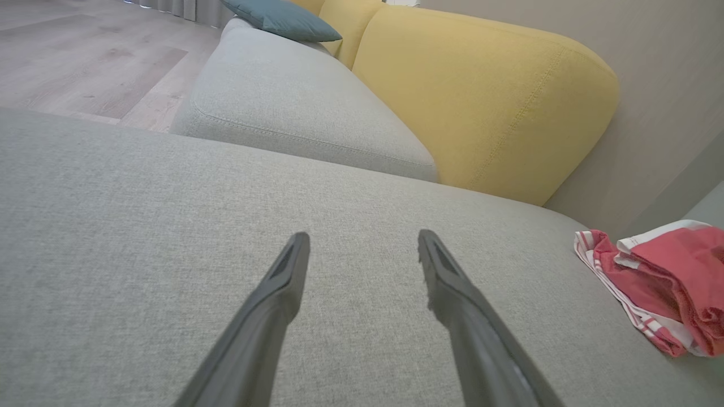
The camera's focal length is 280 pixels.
lens-to-yellow backrest @ (481,96) distance: 630 millimetres
